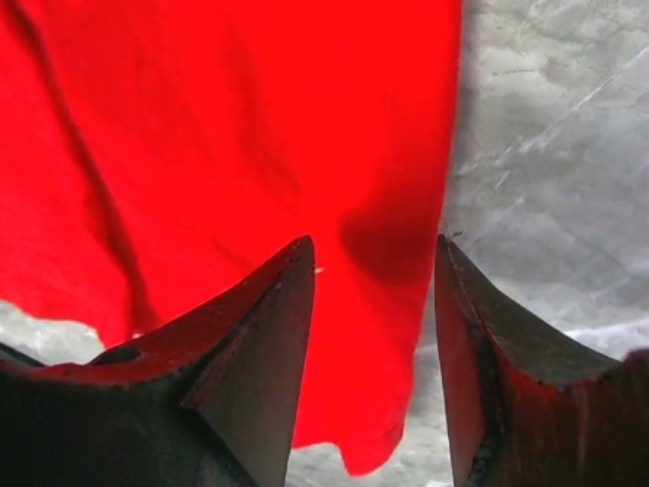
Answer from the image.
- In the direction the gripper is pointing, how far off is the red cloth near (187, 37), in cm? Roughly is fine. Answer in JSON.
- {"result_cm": 4}
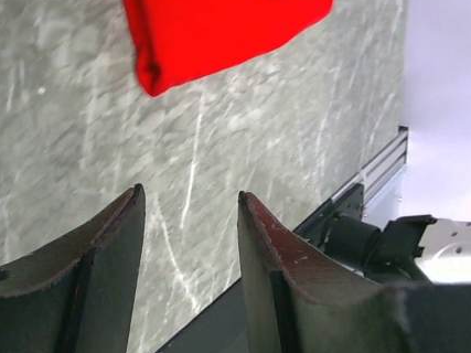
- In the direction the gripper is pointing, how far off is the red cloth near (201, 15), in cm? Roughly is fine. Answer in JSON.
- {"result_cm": 18}
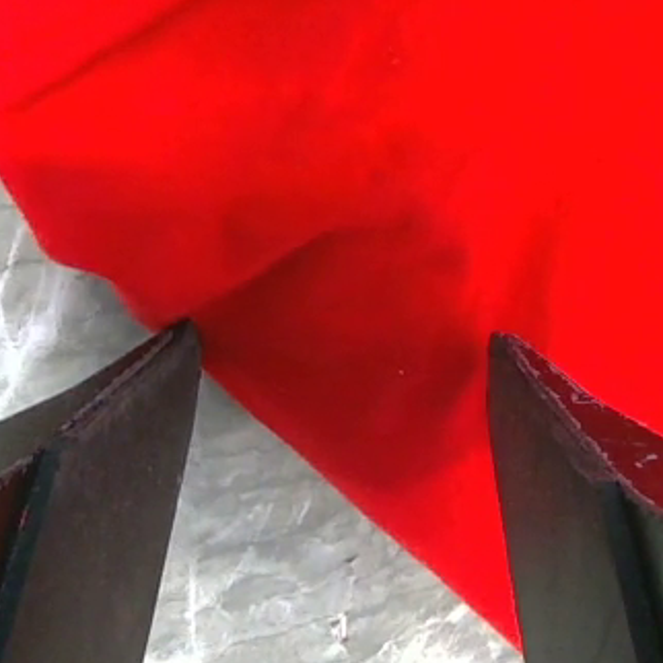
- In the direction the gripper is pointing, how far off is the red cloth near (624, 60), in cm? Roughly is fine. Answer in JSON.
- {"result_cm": 5}
